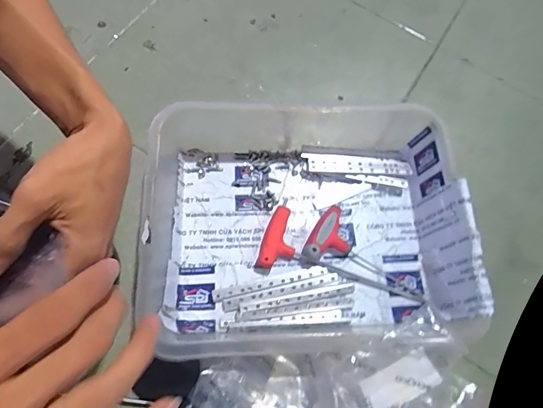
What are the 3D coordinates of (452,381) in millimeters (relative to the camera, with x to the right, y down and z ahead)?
(190, 187, 398)

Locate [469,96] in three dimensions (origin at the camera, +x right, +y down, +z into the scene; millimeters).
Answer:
(275, -150, 526)

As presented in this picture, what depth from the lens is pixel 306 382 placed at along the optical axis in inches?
14.82

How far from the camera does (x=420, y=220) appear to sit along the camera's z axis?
1.492 feet

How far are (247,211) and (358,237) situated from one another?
138 mm

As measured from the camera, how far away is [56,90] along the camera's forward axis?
28.4 cm

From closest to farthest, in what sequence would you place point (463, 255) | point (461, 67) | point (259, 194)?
point (463, 255), point (259, 194), point (461, 67)

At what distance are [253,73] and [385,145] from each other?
214mm

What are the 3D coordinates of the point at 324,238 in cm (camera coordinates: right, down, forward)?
(6.0, 3.9, 43.1)

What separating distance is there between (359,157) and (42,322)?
1.296 feet

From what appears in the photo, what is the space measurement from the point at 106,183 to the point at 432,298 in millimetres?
357

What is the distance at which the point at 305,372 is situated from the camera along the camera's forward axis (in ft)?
1.249

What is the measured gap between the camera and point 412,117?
1.438ft

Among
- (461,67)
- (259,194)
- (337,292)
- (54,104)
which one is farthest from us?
(461,67)

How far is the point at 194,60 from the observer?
1.800 feet

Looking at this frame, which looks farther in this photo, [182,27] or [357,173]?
[182,27]

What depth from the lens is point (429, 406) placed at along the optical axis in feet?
1.140

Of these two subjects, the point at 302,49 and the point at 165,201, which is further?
the point at 302,49

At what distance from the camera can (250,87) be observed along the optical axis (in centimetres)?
53.6

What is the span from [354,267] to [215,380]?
0.196m

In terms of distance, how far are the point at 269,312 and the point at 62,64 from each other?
0.301 metres

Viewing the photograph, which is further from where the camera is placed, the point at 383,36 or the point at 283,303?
the point at 383,36

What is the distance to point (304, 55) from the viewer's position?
1.854ft
